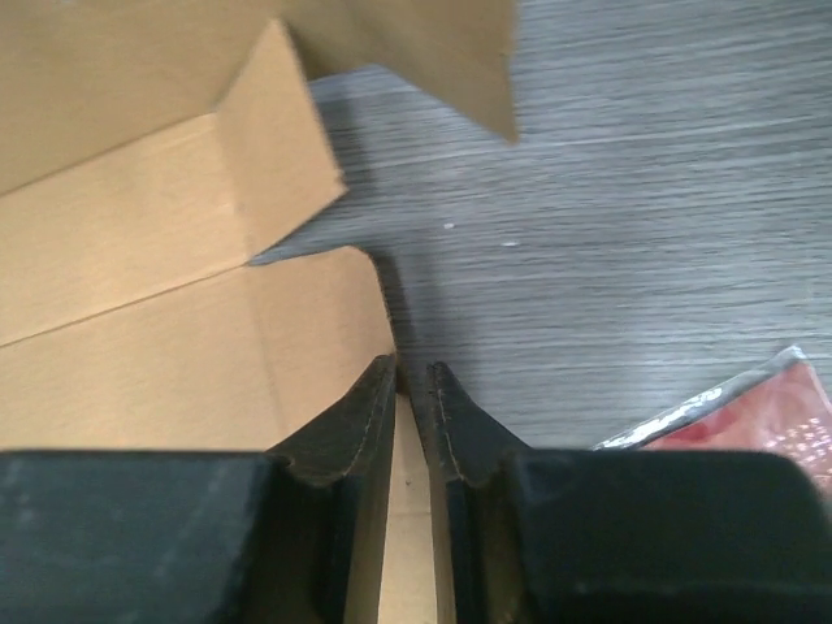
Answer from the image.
**In the approach direction, what's the distance between the fingertips and the box at (165, 150)? A rough figure will do. Use a full sentence.**
The approach-axis offset between the TCP and the box at (165, 150) is 4 in.

**How far are the gripper fingertips from the red packet at (772, 408)? A rough figure will do. Reply in plain English.**
Straight-line range from the fingertips to the red packet at (772, 408): 4 in.

**Test item: indicate whether the box at (165, 150) is located left or right of the gripper. Use a full sentence.**
Aligning the TCP with the box at (165, 150) requires a shift to the left.

